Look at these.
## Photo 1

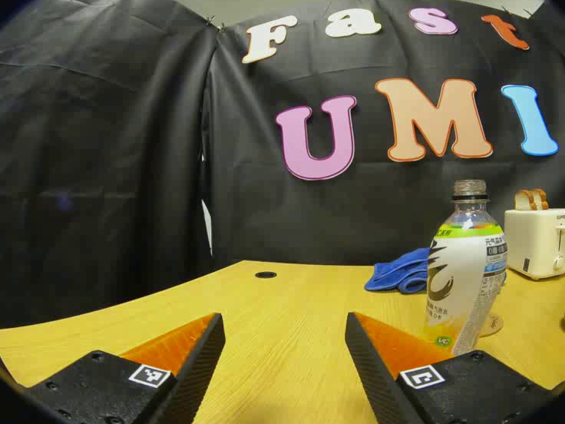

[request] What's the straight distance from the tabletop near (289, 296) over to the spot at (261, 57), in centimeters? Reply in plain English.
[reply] The 3D distance between the tabletop near (289, 296) and the spot at (261, 57) comes to 103.9 cm.
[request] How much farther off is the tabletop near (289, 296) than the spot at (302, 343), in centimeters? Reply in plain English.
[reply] From the viewpoint, the tabletop near (289, 296) is farther than the spot at (302, 343) by approximately 18.7 cm.
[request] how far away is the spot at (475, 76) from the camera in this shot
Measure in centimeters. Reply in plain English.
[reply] In this image, the depth of the spot at (475, 76) is roughly 53.6 cm.
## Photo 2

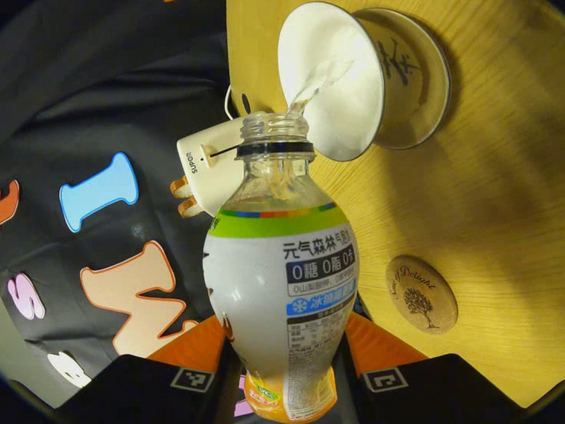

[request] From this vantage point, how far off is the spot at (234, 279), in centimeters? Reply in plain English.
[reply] Measured from the camera, the spot at (234, 279) is 8.0 cm away.
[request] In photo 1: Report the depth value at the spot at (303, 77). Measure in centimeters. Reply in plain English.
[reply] Judging by eye, the spot at (303, 77) is 80.4 cm from the camera.
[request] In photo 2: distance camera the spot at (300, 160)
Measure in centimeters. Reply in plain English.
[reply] In camera coordinates, the spot at (300, 160) has a depth of 9.8 cm.
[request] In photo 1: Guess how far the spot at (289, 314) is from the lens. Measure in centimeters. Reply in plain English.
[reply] The range from the camera to the spot at (289, 314) is 39.0 cm.
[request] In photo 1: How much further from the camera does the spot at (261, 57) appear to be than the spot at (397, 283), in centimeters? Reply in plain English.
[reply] The difference in camera distance, the spot at (261, 57) minus the spot at (397, 283), is 42.4 cm.
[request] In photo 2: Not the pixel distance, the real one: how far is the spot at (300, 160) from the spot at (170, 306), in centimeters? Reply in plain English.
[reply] The spot at (170, 306) lies at a distance from the spot at (300, 160) of about 65.1 cm.
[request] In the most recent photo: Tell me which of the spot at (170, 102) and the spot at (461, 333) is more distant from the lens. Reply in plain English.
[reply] For the spot at (170, 102) versus the spot at (461, 333), the deeper object is the spot at (170, 102).
